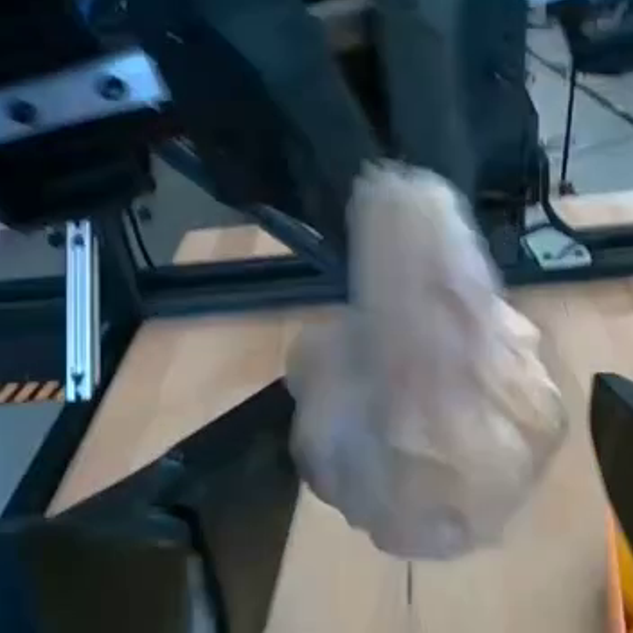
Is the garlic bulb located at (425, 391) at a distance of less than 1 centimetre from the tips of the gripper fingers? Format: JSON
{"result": false}
